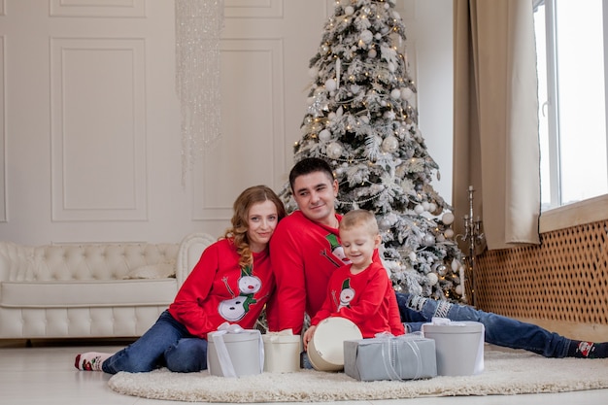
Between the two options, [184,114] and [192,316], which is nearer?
[192,316]

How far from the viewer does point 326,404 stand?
2.43 meters

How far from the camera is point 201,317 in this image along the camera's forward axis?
335cm

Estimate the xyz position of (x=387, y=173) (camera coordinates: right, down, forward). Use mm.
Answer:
(511, -179, 5211)

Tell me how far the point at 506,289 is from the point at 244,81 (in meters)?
2.79

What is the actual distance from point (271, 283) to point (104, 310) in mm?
2343

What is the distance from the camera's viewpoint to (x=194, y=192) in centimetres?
681

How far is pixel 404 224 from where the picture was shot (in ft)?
16.9

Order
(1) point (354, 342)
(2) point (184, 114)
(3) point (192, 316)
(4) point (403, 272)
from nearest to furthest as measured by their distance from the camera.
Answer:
(1) point (354, 342), (3) point (192, 316), (4) point (403, 272), (2) point (184, 114)

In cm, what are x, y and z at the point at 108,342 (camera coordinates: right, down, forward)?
(-137, 98, 591)

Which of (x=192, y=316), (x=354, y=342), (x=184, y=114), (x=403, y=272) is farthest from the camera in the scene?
(x=184, y=114)

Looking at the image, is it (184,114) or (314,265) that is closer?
(314,265)

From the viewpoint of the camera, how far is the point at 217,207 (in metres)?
6.80

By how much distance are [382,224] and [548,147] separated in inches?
44.2

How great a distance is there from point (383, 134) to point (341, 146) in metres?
0.27

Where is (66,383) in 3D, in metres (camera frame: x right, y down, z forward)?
(-0.90, 0.69, 3.22)

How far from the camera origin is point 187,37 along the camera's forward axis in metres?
6.59

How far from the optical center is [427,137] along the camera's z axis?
22.2 ft

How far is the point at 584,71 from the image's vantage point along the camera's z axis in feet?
15.2

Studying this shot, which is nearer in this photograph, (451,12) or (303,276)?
(303,276)

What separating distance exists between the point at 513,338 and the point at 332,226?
33.4 inches

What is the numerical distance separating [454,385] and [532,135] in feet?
8.47

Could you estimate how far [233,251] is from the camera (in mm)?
3447
